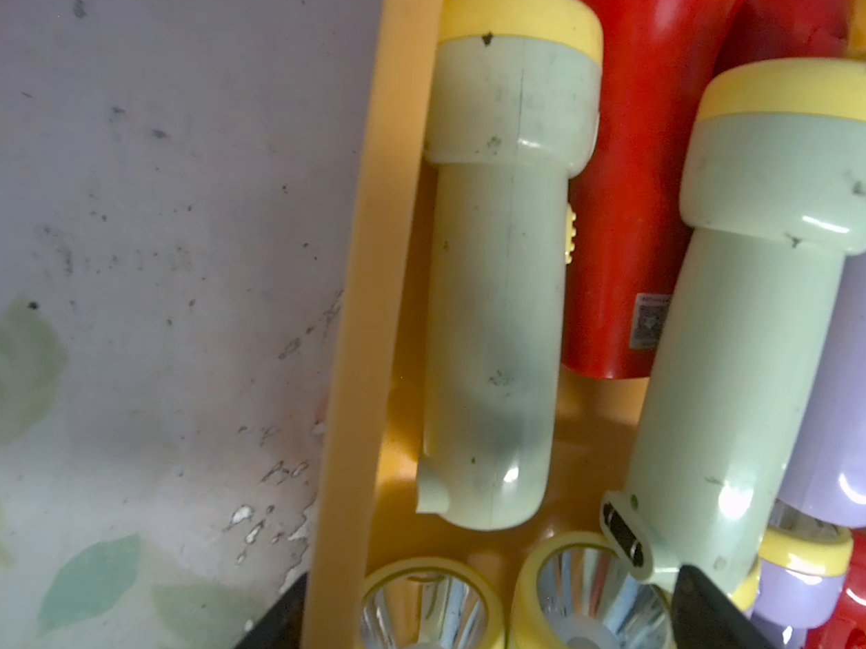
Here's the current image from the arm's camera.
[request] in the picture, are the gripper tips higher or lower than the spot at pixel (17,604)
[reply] higher
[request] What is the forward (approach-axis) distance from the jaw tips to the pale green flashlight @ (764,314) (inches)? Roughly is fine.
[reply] approx. 1 in
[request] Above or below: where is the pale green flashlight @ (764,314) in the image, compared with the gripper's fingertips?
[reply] above
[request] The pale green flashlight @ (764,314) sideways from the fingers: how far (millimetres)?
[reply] 57 mm right
